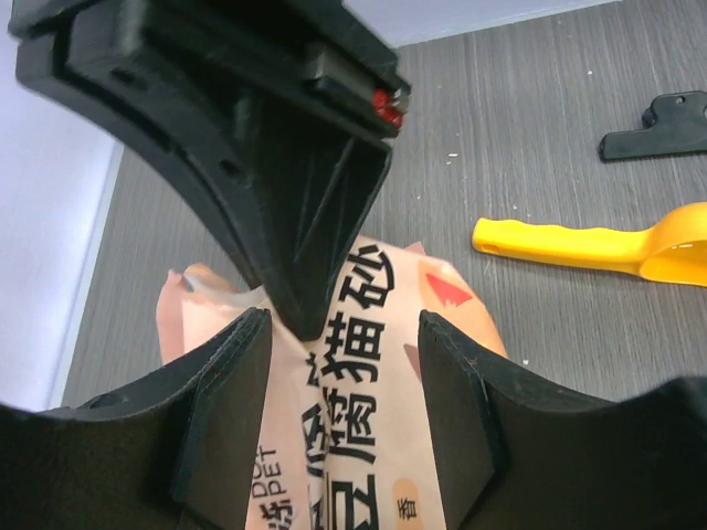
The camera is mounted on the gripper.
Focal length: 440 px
Which way, and how far, should the hand shift sideways to be centered on the black clip at pixel column 676, row 116?
[a] 24 centimeters to the left [b] 24 centimeters to the right
Answer: [b]
Given the gripper's current pointing direction, how far ahead of the fingertips is the scoop handle at pixel column 604, row 248?
[a] 23 centimeters [b] 11 centimeters
Answer: [b]
How far does the camera sit from the black clip at pixel column 676, row 116?
[a] 32 centimeters [b] 16 centimeters
Answer: [a]
Left or right of the claw is the scoop handle at pixel column 604, row 248?
[a] left [b] right
Answer: [b]
